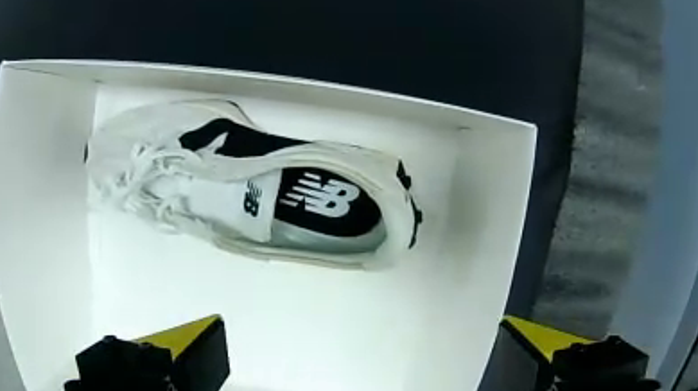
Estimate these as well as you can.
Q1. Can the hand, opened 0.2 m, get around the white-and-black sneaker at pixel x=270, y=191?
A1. Yes.

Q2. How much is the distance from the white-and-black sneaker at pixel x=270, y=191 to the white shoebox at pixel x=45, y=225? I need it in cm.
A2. ~23.7 cm.

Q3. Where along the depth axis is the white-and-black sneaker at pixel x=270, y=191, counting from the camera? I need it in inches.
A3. ~9.7 in.

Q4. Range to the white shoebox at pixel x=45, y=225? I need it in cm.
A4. ~25.9 cm.

